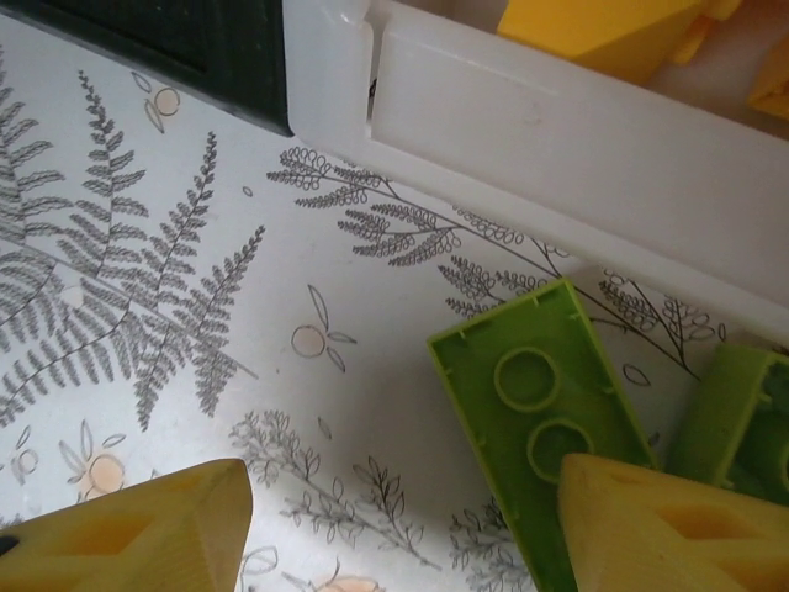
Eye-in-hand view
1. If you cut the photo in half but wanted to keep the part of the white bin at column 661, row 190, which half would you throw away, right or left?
Left.
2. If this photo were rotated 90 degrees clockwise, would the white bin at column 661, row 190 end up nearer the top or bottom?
Bottom.
